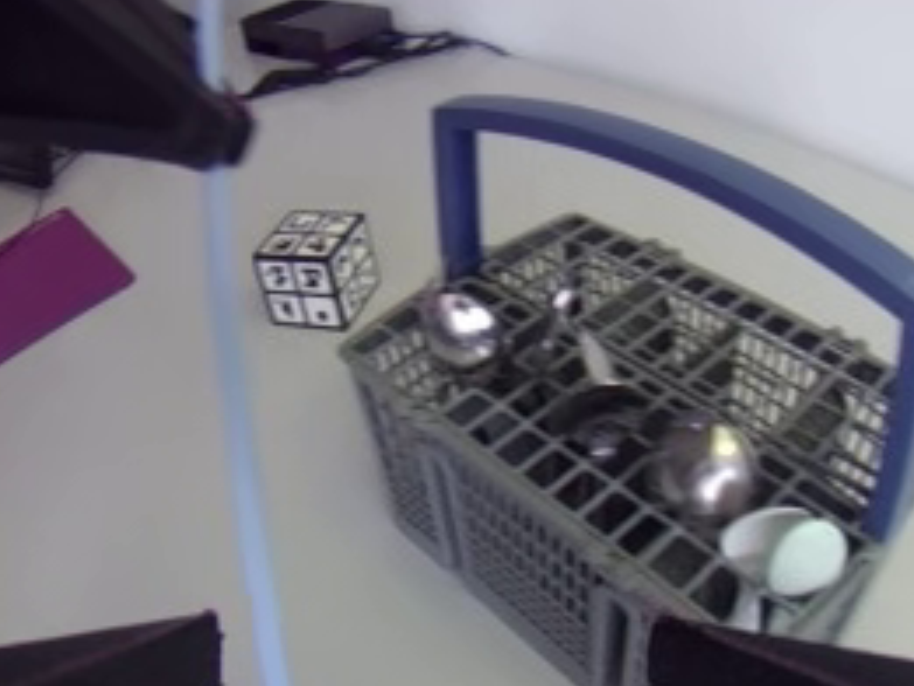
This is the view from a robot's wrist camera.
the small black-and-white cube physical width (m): 0.084
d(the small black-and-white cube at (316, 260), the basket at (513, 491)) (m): 0.294
